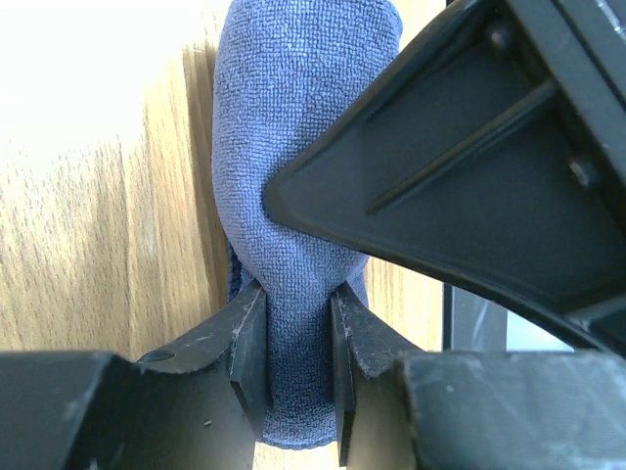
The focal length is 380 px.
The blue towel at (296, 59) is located 8.0 cm from the end effector's fingertips.
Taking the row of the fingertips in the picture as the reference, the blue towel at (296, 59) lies above it.
